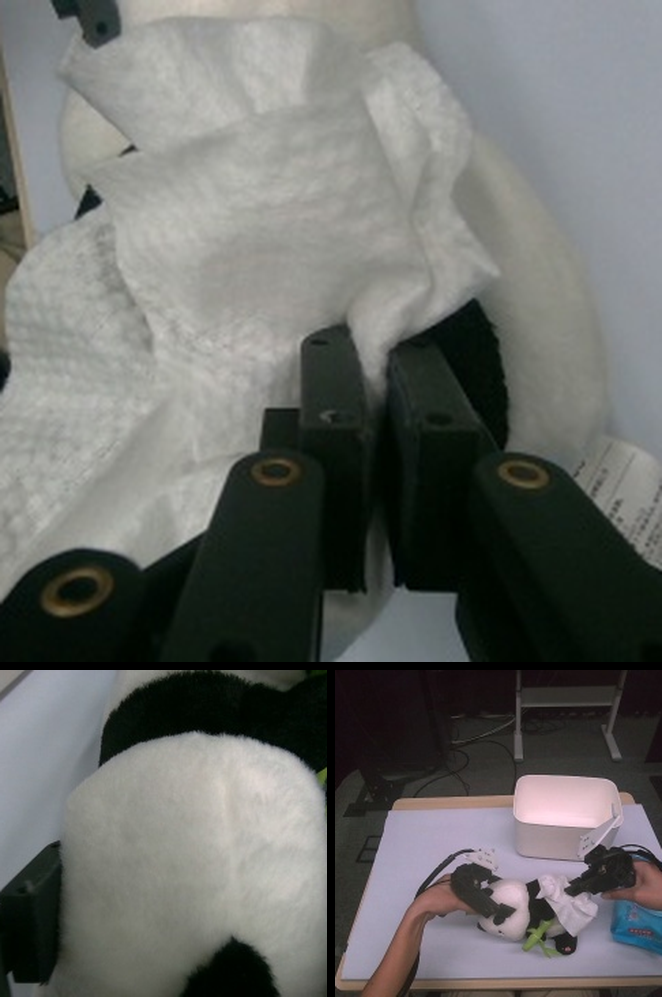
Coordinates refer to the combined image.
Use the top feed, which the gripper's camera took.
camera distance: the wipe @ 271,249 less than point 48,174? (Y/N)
Y
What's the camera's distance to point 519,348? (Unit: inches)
5.4 in
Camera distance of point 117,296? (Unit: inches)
5.1 in
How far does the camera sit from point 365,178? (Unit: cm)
10.8 cm
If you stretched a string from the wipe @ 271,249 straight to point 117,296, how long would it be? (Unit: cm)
4.1 cm
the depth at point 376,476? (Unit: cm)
9.2 cm
